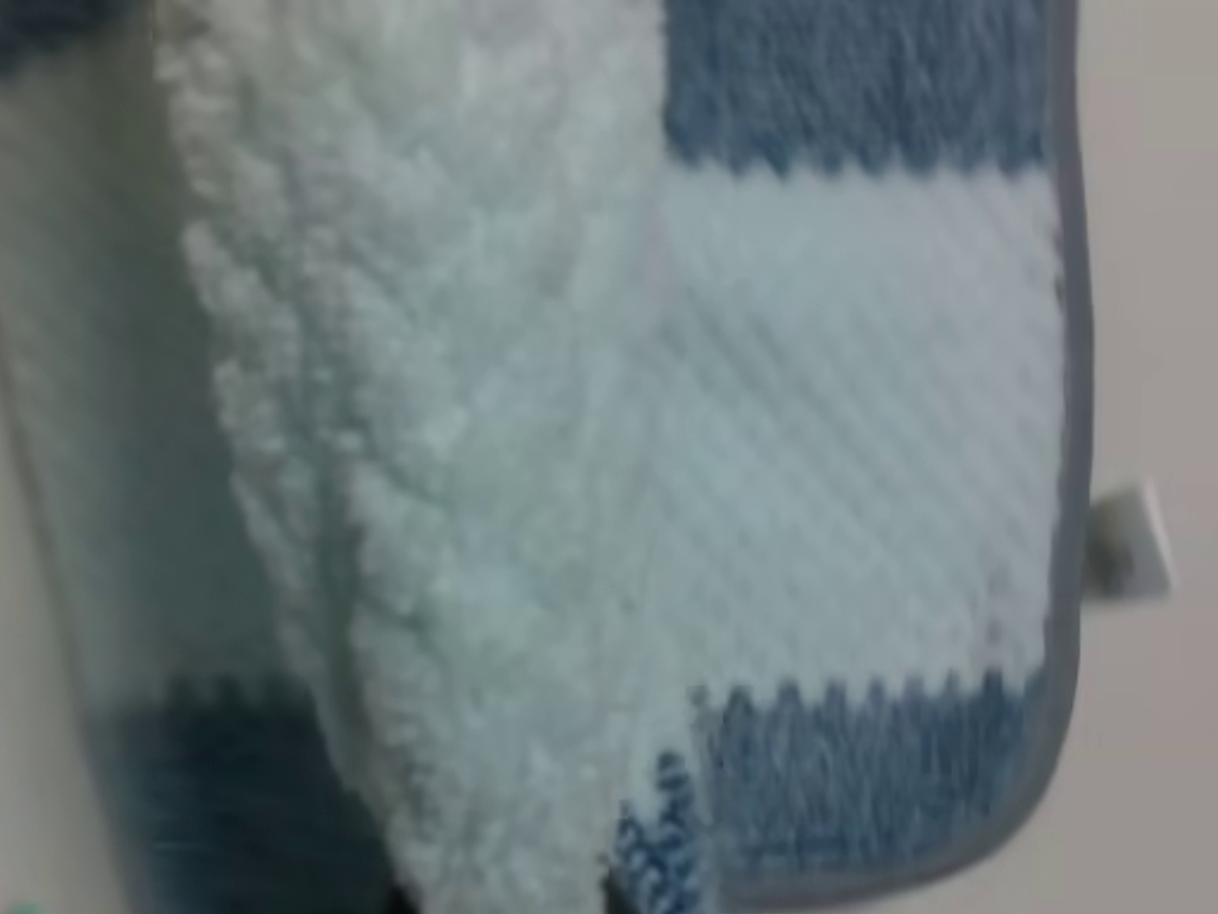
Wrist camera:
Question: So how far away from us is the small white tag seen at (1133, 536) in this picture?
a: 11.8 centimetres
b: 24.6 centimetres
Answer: b: 24.6 centimetres

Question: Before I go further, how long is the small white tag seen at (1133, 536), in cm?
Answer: 1.9 centimetres

